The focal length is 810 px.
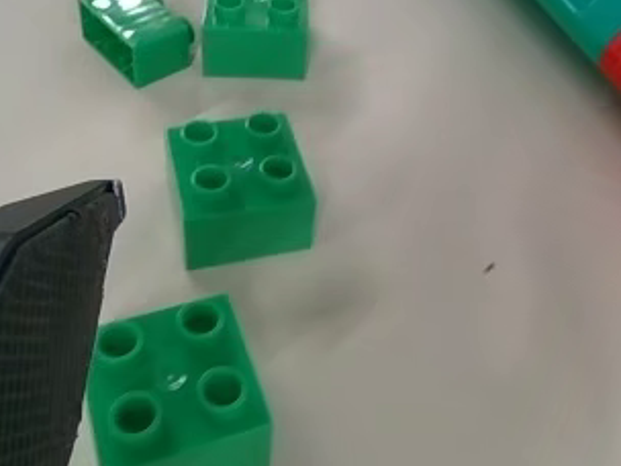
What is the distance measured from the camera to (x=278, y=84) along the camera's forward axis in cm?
25.1

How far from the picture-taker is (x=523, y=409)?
0.180 meters

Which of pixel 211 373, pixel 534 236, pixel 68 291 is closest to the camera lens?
pixel 68 291

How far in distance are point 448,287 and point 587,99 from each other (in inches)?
3.50

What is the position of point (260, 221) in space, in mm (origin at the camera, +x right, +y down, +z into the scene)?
(-12, -3, 195)

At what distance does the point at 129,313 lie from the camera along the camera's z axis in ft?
0.639

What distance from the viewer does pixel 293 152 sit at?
0.203 metres

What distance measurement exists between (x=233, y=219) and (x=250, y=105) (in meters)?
0.064

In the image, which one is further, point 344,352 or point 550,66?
point 550,66

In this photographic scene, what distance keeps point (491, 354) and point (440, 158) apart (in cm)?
6.5

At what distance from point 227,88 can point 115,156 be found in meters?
0.042

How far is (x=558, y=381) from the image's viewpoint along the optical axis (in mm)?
184

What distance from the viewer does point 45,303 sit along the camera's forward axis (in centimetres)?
8.2

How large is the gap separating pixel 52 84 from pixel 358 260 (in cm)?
10.9

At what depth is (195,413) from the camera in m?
0.155

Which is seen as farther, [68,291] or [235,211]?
[235,211]

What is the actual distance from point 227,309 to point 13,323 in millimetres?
96

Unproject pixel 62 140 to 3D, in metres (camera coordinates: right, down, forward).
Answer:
(-0.069, -0.026, 0.229)

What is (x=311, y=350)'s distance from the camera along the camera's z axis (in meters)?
0.190

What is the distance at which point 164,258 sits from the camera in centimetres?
20.5

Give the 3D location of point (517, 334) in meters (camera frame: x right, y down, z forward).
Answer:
(0.050, 0.024, 0.193)

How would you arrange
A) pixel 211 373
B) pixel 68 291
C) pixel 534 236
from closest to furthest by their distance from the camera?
pixel 68 291 → pixel 211 373 → pixel 534 236
